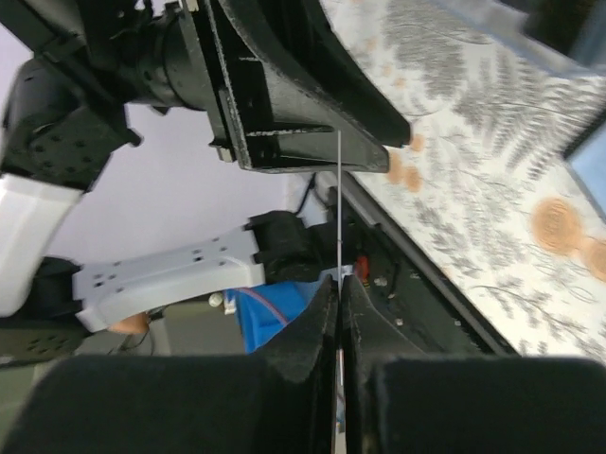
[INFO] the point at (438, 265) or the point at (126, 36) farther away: the point at (438, 265)
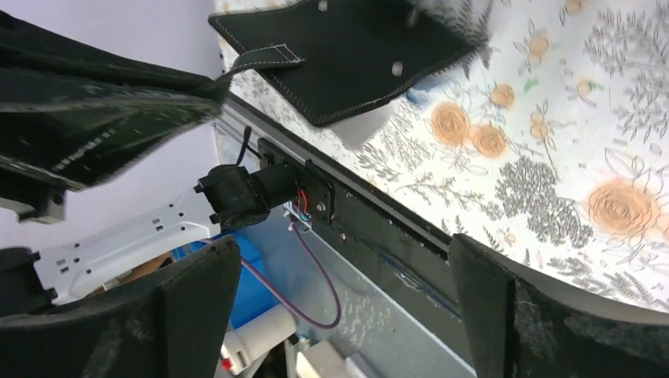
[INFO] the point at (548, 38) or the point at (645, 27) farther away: the point at (548, 38)
